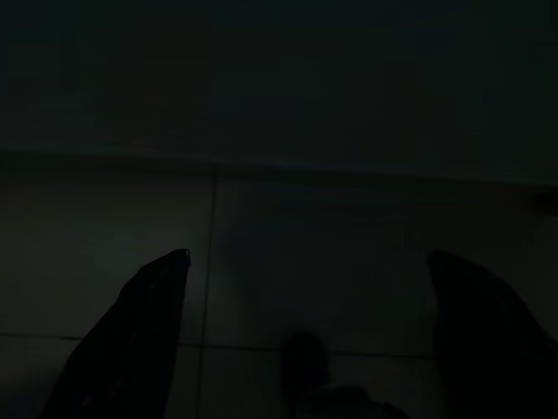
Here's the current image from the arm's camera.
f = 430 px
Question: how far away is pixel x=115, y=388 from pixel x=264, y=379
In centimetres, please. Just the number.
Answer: 56.7

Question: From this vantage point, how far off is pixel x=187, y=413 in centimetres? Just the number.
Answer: 57.8

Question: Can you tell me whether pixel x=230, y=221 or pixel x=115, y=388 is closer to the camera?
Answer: pixel x=115, y=388

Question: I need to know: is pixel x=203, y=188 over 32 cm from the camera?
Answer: Yes

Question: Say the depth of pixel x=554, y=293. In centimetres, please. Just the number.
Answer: 63.6

